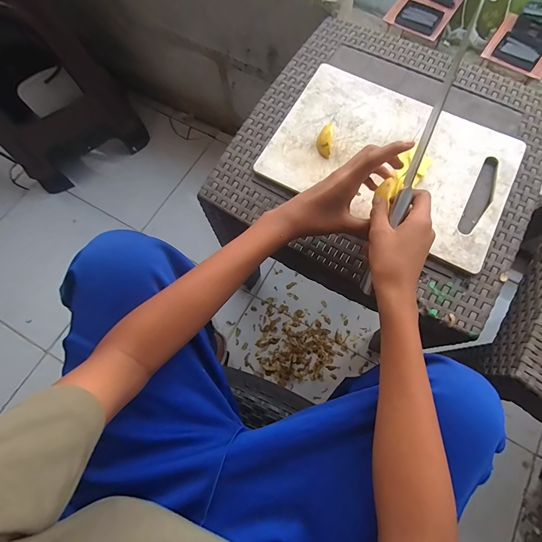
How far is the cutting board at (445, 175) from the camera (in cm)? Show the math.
Endpoints: (278, 126), (501, 216)
Actual size ~ 36.0 cm
Size in pixels = sqrt((501 - 278)**2 + (216 - 126)**2) = 240 px
Focal length ~ 310 px
Distance from the camera = focal length * actual size / size in pixels = 310 * 36.0 / 240 = 46.5 cm
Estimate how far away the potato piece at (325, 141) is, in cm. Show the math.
Endpoints: (329, 123), (323, 158)
Actual size ~ 5.3 cm
Size in pixels = sqrt((329 - 323)**2 + (158 - 123)**2) = 36 px
Distance from the camera = focal length * actual size / size in pixels = 310 * 5.3 / 36 = 45.6 cm
